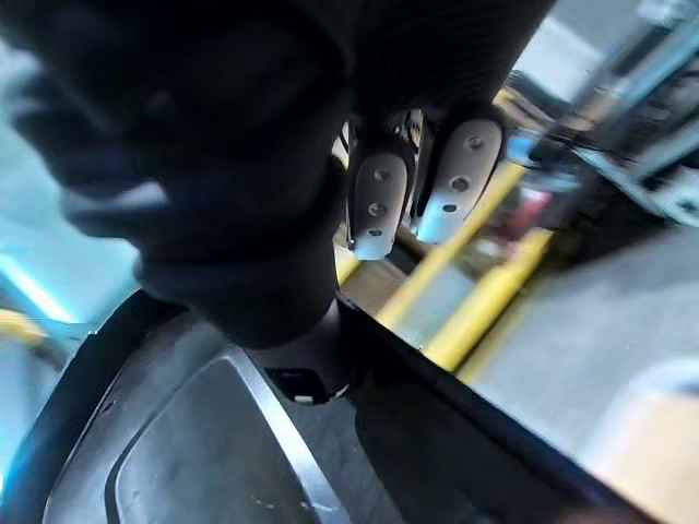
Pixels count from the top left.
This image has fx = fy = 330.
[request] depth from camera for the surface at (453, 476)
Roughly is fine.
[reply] 9 centimeters
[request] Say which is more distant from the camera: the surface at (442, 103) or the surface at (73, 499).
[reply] the surface at (73, 499)
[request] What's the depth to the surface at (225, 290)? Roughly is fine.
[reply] 7 centimeters
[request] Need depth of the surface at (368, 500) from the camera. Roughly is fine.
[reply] 11 centimeters
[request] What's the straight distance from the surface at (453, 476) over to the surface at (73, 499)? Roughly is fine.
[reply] 20 centimeters
